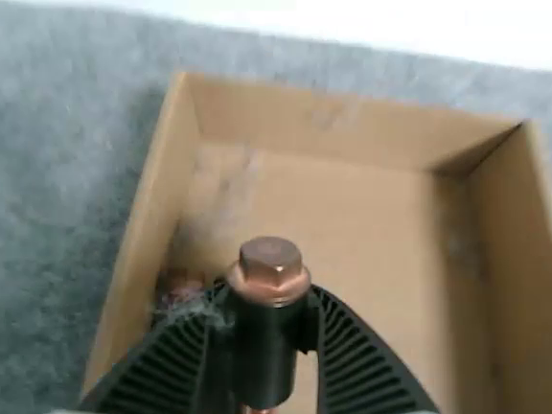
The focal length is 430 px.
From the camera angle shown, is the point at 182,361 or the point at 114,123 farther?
the point at 114,123

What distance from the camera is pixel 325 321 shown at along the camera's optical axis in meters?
0.11

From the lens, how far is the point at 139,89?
0.802 feet

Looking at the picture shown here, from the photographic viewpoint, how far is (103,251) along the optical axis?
0.20 m

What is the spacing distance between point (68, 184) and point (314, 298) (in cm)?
15.0

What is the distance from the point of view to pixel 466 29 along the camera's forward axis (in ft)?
0.92

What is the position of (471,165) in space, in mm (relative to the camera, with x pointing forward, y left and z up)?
(229, -105, 22)

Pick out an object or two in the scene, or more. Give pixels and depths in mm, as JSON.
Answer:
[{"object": "cardboard box", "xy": [357, 124], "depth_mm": 210}]

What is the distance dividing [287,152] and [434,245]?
0.09m

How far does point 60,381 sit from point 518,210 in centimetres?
20.4

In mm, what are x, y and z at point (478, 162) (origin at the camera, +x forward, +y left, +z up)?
(226, -108, 24)

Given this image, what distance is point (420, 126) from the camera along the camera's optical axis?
208mm

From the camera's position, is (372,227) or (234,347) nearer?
(234,347)

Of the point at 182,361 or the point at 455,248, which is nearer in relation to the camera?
the point at 182,361

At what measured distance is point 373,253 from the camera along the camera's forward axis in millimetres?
212

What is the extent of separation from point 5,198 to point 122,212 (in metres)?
0.05

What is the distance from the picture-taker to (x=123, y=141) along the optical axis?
227 mm

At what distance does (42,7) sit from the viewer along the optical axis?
267mm
